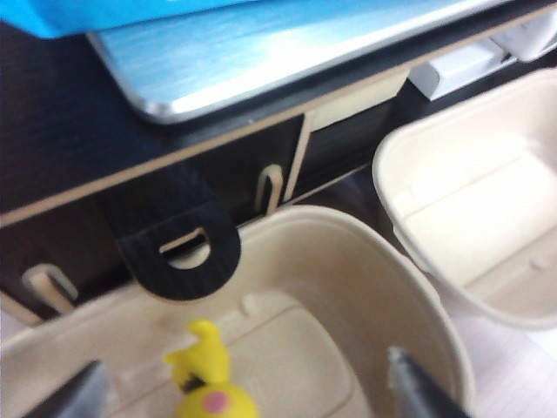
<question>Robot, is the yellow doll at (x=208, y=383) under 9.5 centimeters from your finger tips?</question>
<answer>yes</answer>
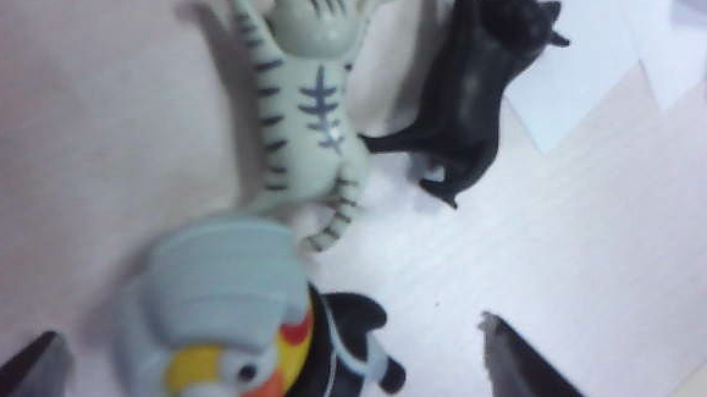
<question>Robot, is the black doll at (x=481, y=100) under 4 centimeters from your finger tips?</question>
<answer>no</answer>
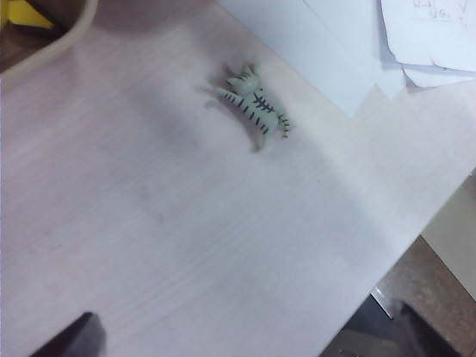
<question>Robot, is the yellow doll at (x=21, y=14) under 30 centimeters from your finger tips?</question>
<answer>yes</answer>
